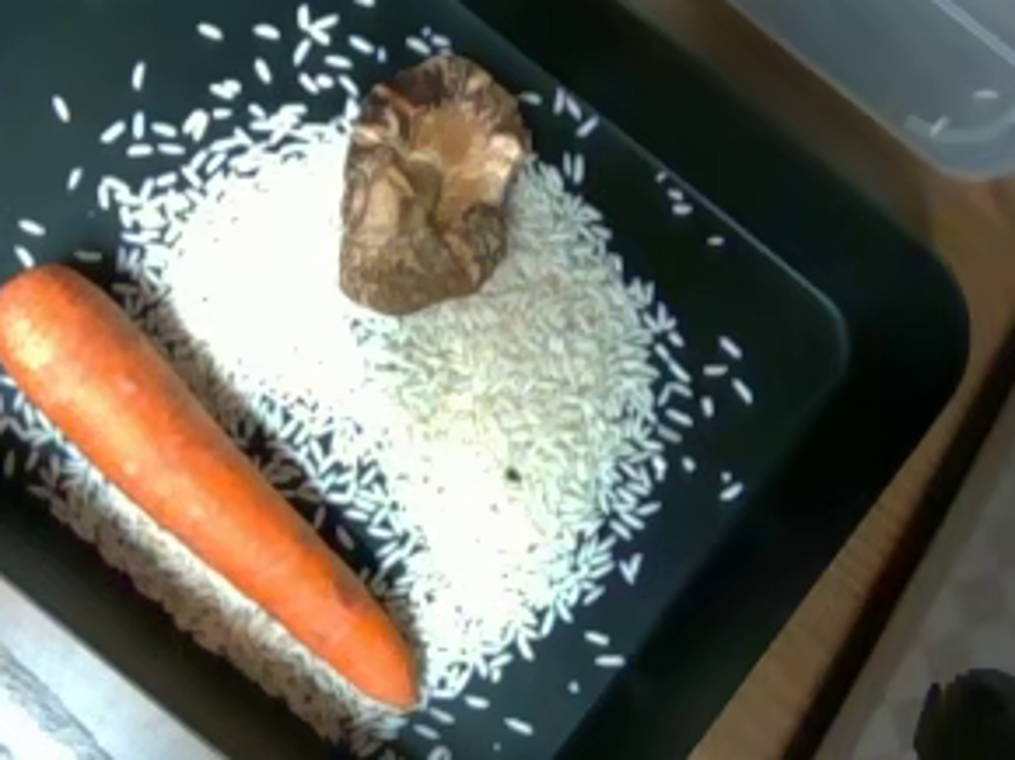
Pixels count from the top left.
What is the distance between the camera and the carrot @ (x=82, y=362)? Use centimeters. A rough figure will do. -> ~25 centimeters
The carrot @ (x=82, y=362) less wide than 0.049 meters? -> yes
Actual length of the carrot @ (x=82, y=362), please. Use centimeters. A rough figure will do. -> ~14 centimeters
